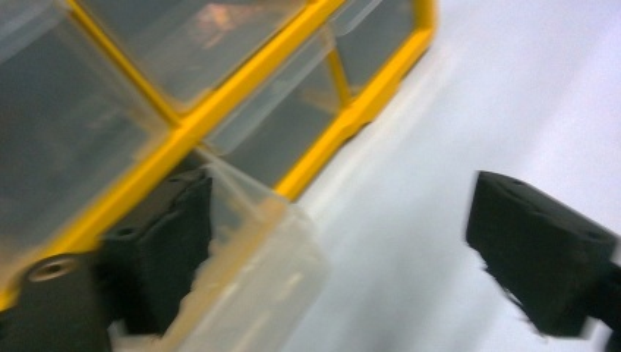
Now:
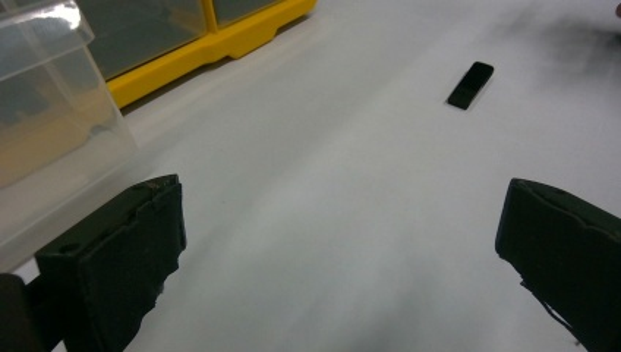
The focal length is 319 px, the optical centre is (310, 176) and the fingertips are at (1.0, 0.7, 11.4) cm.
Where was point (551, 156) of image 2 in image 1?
out of view
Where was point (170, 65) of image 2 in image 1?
[322, 152]
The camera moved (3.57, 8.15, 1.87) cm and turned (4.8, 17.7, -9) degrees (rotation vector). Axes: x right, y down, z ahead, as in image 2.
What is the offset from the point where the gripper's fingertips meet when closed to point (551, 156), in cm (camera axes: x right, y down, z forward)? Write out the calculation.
Same point in image 1: out of view, so can't triangulate
Estimated depth ≈ 21.4 cm
Right of the camera = (x − centre x) × depth / focal length = (551 − 310) × 21.4 / 319 = 16.2 cm
Down from the camera = (y − centre y) × depth / focal length = (156 − 176) × 21.4 / 319 = -1.3 cm
Offset = (right, down, depth) − fingertips = (16.2, -1.3, 21.4) − (1.0, 0.7, 11.4) = (15.2, -2.0, 10.0) cm
Would closing now pinch that exact spot? no
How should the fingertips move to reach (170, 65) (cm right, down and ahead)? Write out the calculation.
Same point in image 1: (322, 152)
Lens distortion: small
Without the rotation = (322, 152) rotated by (-4.8, -17.7, 9) degrees = (223, 173)
Shift in y = 173 − 65 = 108 px
Pixels from centre = 173 − 176 = -3 px
Depth = (focal length × move down − pixels from centre × move ahead) / shift = (319 × 8.15 − (-3) × 1.87) / 108 = (2599.85 − (-5.61)) / 108 = 2605.46 / 108 = 24.1 cm
Right of the camera = (x − centre x) × depth / focal length = (170 − 310) × 24.1 / 319 = -10.6 cm
Down from the camera = (y − centre y) × depth / focal length = (65 − 176) × 24.1 / 319 = -8.4 cm
Offset = (right, down, depth) − fingertips = (-10.6, -8.4, 24.1) − (1.0, 0.7, 11.4) = (-11.6, -9.1, 12.7) cm
Would closing now pinch that exact spot? no
